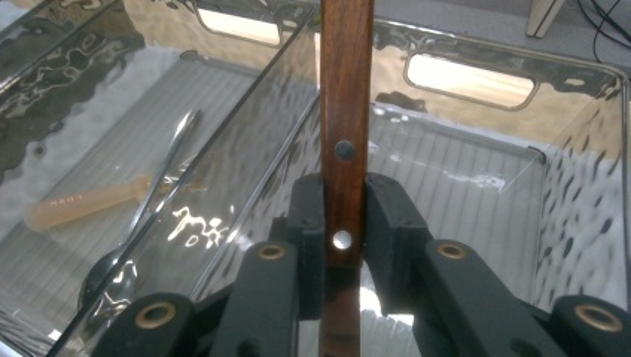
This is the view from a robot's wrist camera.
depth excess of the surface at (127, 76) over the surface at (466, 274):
216 mm
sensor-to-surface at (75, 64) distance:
237 mm
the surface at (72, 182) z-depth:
252 mm
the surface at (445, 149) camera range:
249 mm
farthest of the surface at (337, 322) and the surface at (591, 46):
the surface at (591, 46)
